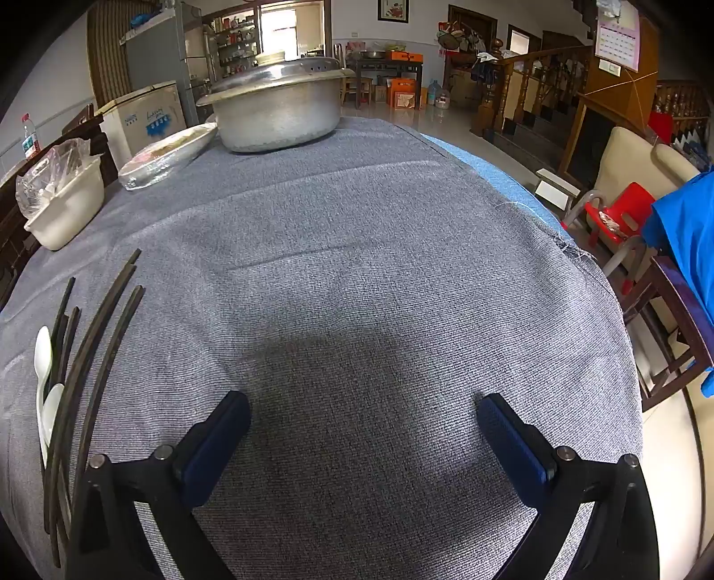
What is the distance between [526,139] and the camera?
1846 mm

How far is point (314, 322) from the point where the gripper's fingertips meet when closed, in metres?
0.04

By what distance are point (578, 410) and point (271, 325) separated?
0.550 feet

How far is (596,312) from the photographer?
0.14 metres

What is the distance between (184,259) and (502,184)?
0.997 ft

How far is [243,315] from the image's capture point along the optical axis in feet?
0.46

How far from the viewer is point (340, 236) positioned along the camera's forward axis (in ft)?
0.58

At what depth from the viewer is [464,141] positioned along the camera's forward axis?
2070 mm

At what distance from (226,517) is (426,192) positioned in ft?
0.85

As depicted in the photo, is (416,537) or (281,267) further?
(281,267)

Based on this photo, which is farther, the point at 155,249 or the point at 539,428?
the point at 155,249

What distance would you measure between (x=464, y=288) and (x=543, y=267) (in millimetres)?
72

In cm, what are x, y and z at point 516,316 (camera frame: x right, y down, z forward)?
(8.8, 0.1, 13.9)

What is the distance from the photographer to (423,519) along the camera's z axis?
0.08 m

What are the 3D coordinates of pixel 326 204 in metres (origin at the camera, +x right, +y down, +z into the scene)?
(-0.028, -0.087, 0.202)

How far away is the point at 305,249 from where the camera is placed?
0.17 m

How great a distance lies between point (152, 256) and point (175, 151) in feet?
0.76

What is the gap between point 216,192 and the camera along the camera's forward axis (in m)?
0.23

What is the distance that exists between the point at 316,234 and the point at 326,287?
49mm

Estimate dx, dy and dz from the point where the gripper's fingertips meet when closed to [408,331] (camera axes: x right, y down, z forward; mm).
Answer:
(22, -29, 4)

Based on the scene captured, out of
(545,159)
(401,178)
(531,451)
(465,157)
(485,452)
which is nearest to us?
(531,451)

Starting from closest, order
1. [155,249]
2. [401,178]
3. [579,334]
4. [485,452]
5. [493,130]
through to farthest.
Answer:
[485,452] → [579,334] → [155,249] → [401,178] → [493,130]

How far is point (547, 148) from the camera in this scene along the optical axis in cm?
164.6

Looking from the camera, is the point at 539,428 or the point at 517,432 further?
the point at 539,428

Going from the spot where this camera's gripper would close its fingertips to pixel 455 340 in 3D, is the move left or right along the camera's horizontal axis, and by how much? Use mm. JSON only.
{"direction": "right", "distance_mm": 46}

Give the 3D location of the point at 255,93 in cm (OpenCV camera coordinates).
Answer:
(-11.7, -24.4, 21.0)

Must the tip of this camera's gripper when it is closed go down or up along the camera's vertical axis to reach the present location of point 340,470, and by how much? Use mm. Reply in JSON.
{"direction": "down", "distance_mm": 24}
